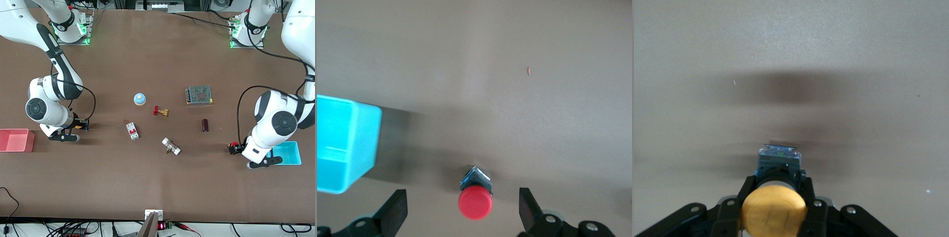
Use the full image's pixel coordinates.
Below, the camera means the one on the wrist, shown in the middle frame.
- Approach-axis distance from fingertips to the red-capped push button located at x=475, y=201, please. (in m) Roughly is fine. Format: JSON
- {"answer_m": 0.04}
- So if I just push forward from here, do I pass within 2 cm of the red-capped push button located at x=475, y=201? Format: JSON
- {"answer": false}
